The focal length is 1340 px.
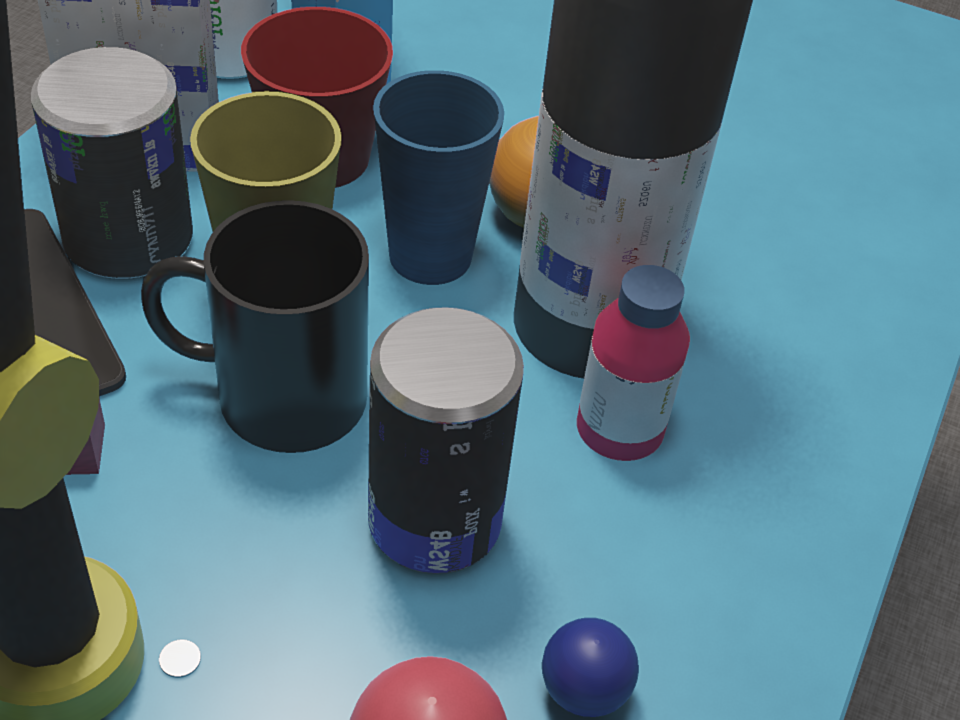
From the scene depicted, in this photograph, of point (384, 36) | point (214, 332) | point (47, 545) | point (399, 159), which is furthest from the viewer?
point (384, 36)

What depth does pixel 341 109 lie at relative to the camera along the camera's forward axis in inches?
30.14

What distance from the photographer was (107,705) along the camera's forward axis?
0.573 meters

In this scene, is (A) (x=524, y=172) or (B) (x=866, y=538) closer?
(B) (x=866, y=538)

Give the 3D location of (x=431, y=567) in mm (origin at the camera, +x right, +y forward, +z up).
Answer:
(-23, 633, -98)

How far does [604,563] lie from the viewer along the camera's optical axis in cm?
65.2

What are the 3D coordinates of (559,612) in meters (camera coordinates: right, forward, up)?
(0.038, 0.632, -0.119)

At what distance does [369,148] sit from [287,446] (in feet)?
0.738

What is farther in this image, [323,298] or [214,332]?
[323,298]

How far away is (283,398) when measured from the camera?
25.66 inches

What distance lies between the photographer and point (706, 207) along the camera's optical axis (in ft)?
2.739

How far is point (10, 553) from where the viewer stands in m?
0.495

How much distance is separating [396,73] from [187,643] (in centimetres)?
44.6

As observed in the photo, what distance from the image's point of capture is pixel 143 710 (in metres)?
0.584

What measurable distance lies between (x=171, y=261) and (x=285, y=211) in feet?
0.199

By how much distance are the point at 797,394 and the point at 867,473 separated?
0.060 m

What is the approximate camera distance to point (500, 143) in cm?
78.2

